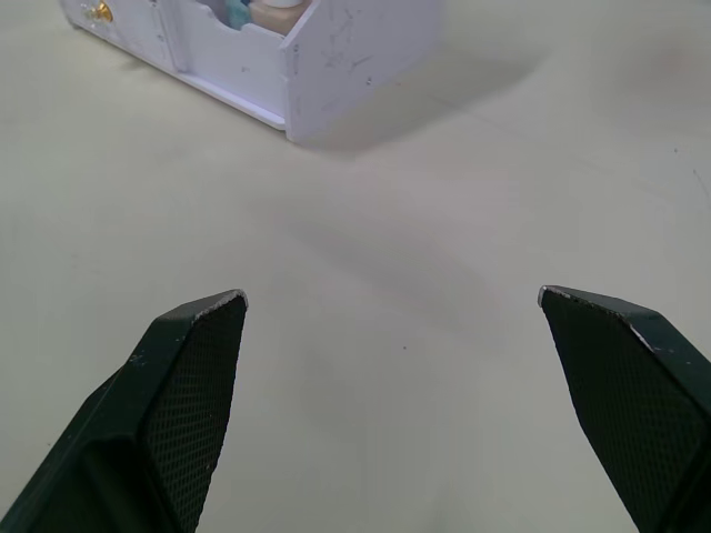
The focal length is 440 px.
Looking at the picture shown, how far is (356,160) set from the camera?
288mm

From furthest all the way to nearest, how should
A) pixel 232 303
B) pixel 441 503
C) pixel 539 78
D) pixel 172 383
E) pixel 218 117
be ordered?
pixel 539 78 > pixel 218 117 > pixel 441 503 > pixel 232 303 > pixel 172 383

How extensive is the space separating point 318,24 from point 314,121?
63 millimetres

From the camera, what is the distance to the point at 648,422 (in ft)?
0.216

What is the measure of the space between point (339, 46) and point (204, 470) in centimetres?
27.4

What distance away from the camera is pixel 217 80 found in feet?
1.029

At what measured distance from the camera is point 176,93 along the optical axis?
333mm

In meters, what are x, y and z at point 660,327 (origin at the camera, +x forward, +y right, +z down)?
(0.070, 0.049, 0.010)

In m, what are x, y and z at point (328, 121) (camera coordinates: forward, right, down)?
(0.315, -0.022, -0.101)

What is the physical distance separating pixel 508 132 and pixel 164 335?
0.303 metres

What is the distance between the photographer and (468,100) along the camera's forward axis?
1.120ft

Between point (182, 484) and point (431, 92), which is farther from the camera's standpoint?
point (431, 92)

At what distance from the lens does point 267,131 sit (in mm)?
306

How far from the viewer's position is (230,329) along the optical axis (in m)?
0.090

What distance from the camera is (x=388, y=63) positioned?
34.1 centimetres

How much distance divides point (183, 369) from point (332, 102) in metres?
0.274

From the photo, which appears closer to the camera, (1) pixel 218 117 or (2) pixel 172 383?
(2) pixel 172 383

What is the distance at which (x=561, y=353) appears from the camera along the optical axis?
94 mm

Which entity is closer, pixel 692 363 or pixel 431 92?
pixel 692 363

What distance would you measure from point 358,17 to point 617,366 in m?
0.277

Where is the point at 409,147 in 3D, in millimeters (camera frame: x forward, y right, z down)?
(301, 35, -79)

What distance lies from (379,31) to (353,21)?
3.4 centimetres

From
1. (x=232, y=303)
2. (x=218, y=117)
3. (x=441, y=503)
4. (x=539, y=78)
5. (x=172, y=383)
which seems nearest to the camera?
(x=172, y=383)
